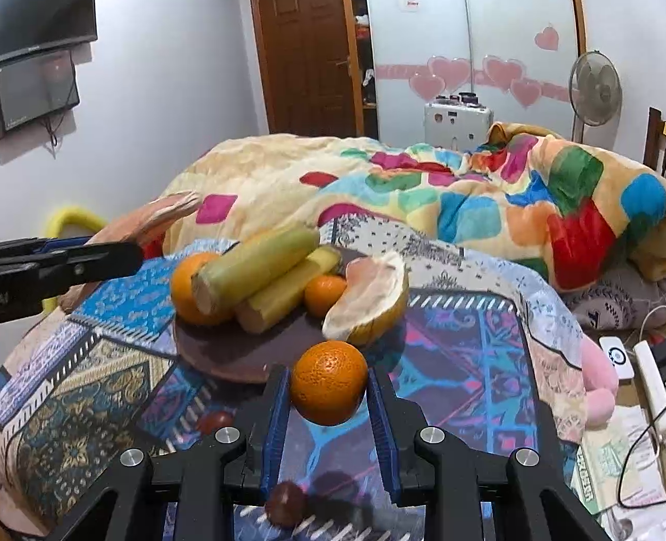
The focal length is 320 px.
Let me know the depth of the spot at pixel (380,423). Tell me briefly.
Roughly 3.3 in.
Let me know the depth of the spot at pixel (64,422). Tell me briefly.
Roughly 6.8 in.
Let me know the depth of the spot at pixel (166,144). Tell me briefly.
Roughly 62.0 in.
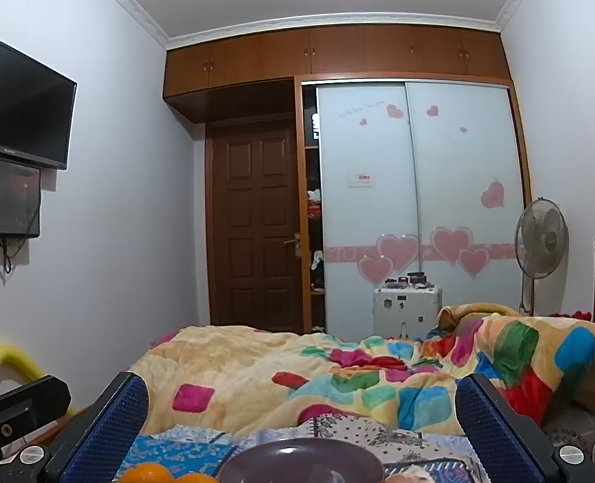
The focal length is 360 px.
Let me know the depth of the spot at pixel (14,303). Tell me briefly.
Roughly 44.0 in.
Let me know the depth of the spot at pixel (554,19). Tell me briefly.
Roughly 54.9 in.
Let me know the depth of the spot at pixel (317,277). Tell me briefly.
Roughly 92.9 in.
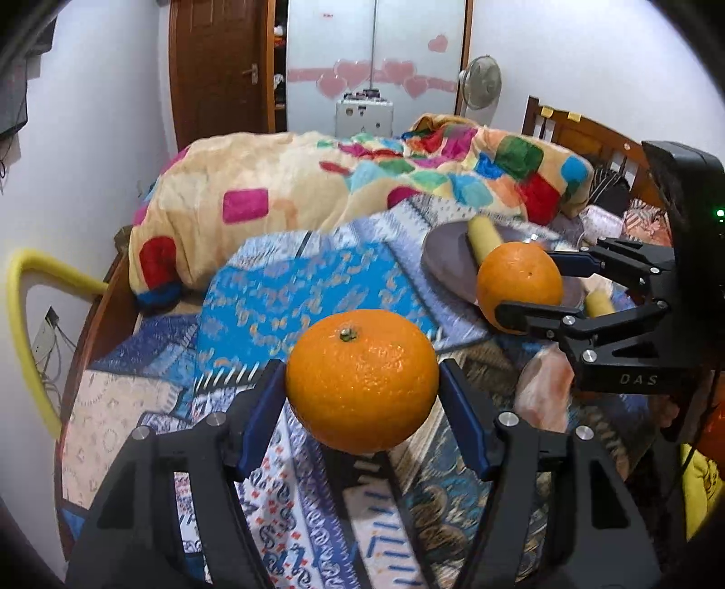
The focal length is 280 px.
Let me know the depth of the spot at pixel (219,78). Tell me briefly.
Roughly 63.5 in.
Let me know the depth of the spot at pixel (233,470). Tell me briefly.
Roughly 2.3 in.
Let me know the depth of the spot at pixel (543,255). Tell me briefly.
Roughly 6.1 in.
